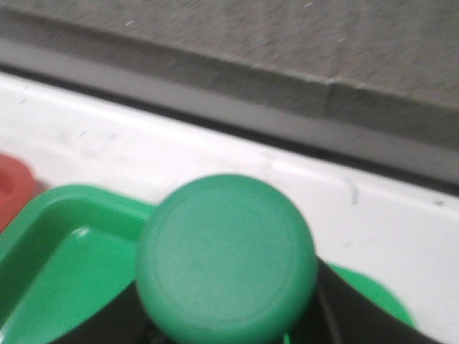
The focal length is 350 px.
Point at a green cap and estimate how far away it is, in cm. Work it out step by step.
Position in the image: (226, 261)
Opposite edges: (138, 259), (315, 259)
Size in the image = 315 - 138 = 177 px
Actual size: about 3.7 cm
Distance = focal length * actual size / size in the image = 350 * 3.7 / 177 = 7.3 cm
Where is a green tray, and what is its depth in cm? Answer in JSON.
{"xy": [69, 246], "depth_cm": 25.6}
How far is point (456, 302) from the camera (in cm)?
24.6
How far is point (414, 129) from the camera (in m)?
0.264
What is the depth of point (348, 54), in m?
0.278
